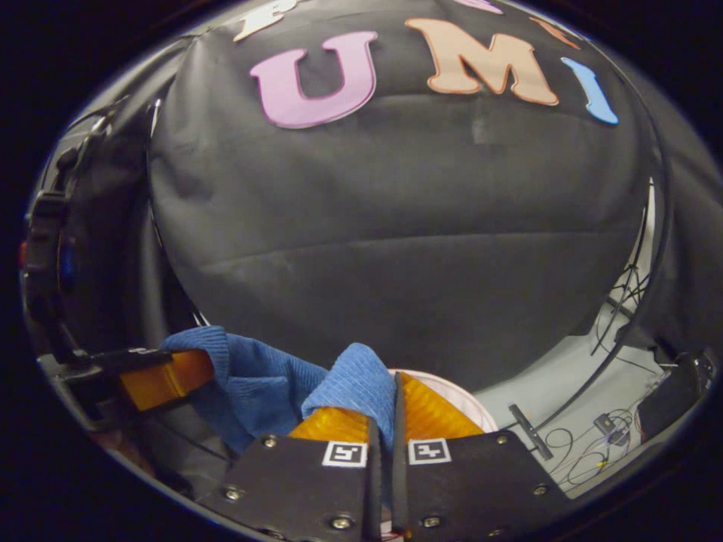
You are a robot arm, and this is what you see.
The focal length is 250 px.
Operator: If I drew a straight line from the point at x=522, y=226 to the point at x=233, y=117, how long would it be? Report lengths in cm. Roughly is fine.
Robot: 70
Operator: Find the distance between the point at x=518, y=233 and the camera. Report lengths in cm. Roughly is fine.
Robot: 44
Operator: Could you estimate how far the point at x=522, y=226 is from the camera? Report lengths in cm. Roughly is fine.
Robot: 43
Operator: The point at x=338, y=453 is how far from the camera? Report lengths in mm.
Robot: 58
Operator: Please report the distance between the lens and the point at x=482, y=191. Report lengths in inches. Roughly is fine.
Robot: 16
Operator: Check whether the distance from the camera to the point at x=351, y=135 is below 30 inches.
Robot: yep
